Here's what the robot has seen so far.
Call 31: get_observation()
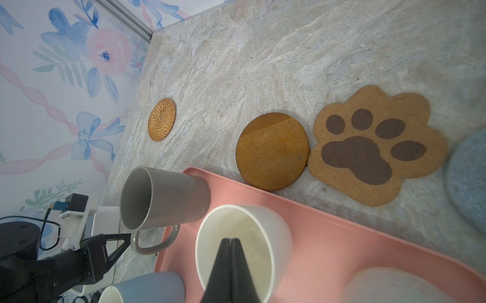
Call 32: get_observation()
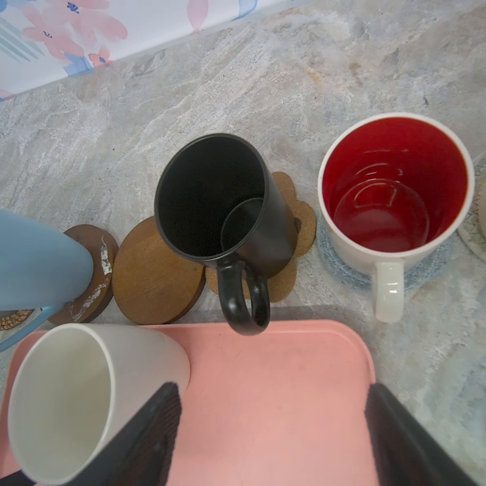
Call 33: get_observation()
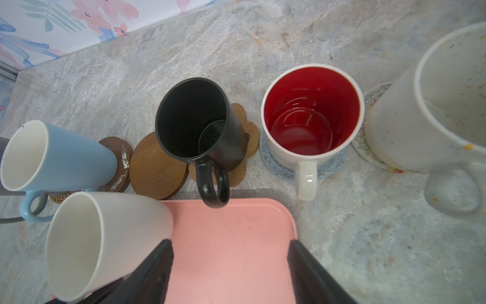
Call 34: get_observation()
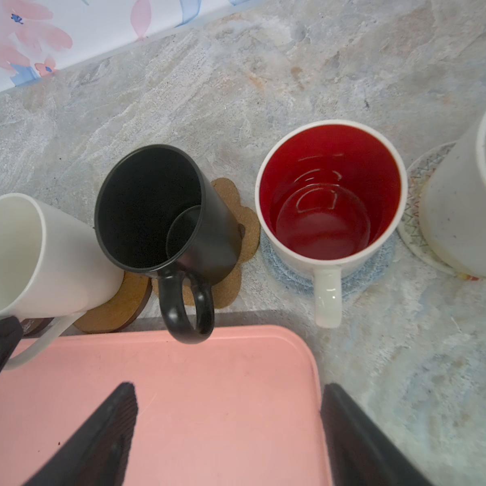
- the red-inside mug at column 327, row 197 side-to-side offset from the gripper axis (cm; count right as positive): 9
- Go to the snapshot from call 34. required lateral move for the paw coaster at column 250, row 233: right
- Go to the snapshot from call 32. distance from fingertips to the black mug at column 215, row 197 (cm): 18
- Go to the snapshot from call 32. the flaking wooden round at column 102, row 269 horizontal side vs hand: left
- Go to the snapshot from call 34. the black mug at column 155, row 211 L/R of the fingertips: left
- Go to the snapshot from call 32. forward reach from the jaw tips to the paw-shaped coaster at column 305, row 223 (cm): 17
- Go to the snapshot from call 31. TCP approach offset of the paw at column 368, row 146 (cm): 11
